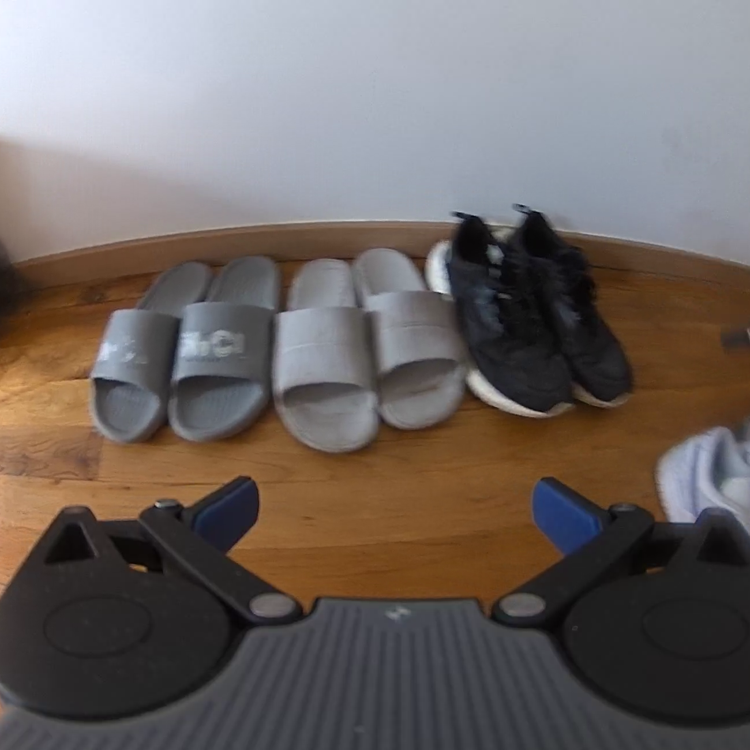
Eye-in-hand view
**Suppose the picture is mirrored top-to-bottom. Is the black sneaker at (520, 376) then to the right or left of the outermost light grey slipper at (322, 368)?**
Right.

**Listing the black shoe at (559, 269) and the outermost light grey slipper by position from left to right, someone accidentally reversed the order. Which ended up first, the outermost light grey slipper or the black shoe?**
The black shoe.

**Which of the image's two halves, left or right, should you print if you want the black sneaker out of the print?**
Left.

